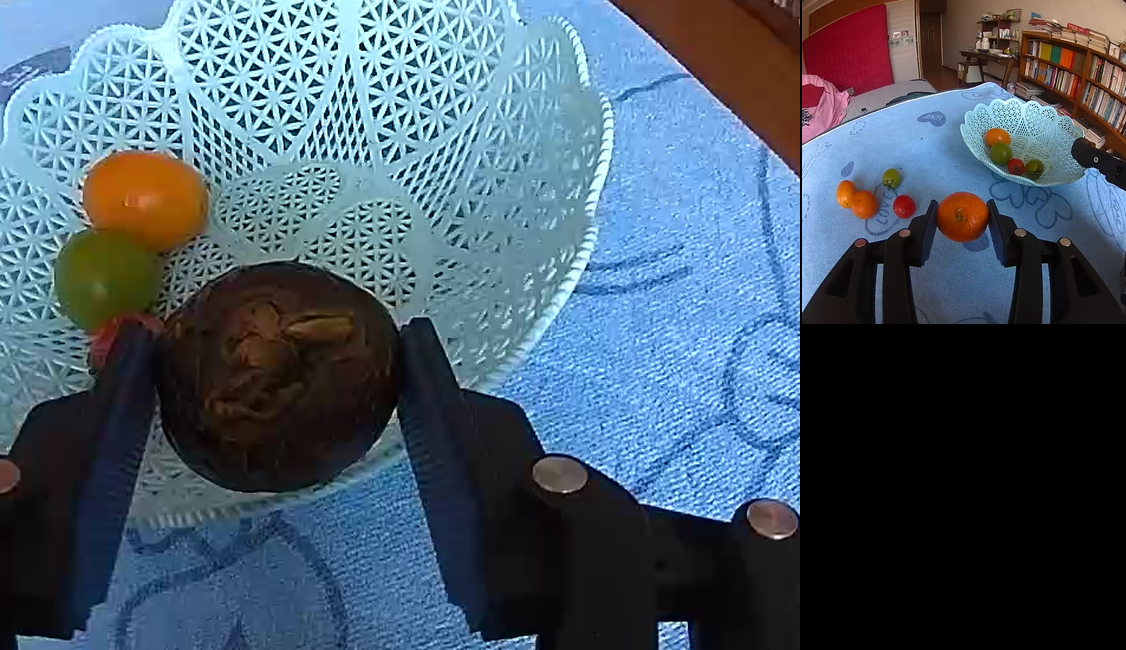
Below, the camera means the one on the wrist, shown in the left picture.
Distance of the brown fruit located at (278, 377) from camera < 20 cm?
yep
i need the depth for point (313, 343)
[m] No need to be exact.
Depth: 0.11 m.
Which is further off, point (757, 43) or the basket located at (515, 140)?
Point (757, 43).
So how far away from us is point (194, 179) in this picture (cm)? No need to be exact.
That's 23 cm.
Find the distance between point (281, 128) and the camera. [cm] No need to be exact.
About 27 cm.
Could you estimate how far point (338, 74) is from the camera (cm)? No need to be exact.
Estimated at 26 cm.
